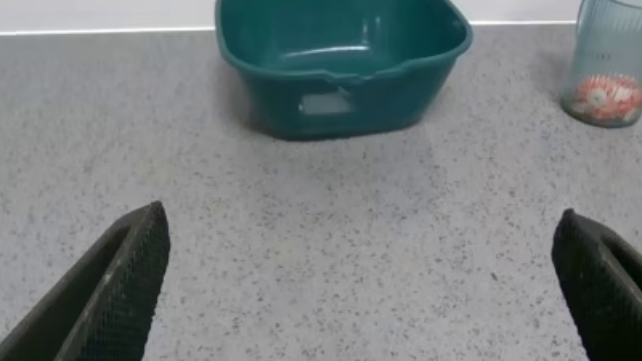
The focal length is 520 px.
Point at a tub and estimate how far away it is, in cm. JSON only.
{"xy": [341, 47], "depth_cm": 55.7}
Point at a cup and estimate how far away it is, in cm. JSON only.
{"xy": [629, 47], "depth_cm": 40.8}
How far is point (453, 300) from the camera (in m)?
0.332
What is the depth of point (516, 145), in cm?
44.9
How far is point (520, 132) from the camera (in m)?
0.463
